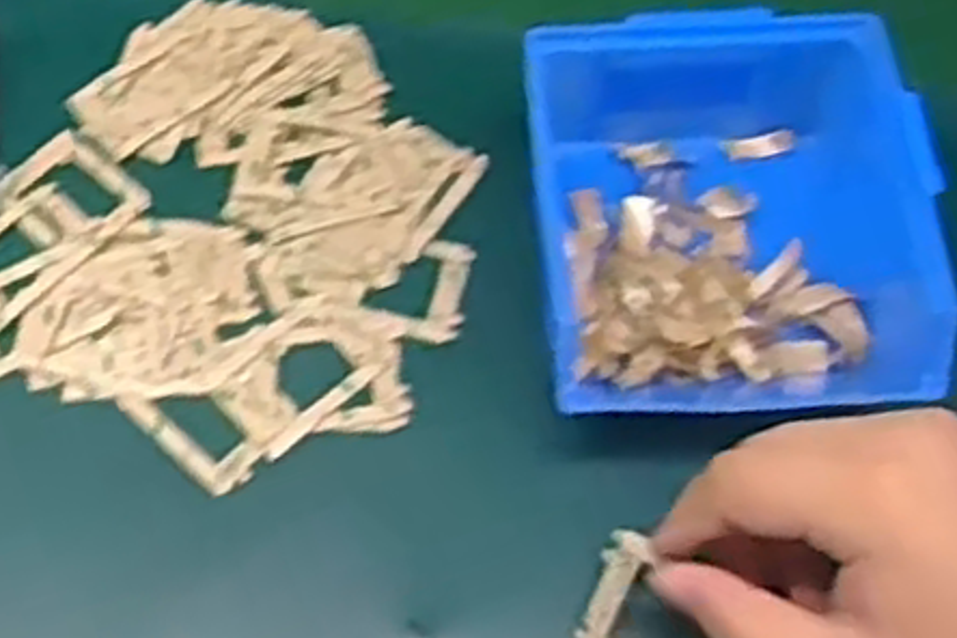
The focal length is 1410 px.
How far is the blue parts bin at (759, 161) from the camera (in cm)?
48.3
